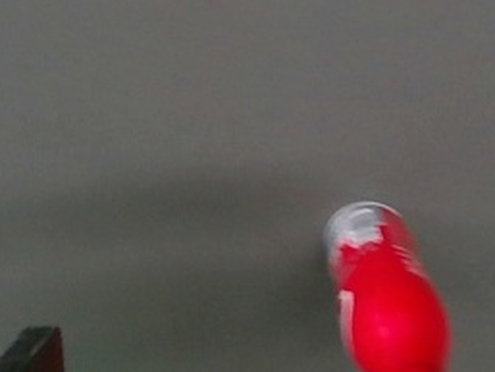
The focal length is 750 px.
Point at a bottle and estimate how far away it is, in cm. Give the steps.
Pixel: (391, 313)
Edges: (343, 344), (447, 324)
Size in pixels = sqrt((447 - 343)^2 + (344 - 324)^2) = 106 px
True size ≈ 5.4 cm
Depth = focal length * true size / size in pixels = 750 * 5.4 / 106 = 38.2 cm
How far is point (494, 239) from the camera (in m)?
0.49
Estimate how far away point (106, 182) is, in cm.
44.9
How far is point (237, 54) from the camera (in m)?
0.44
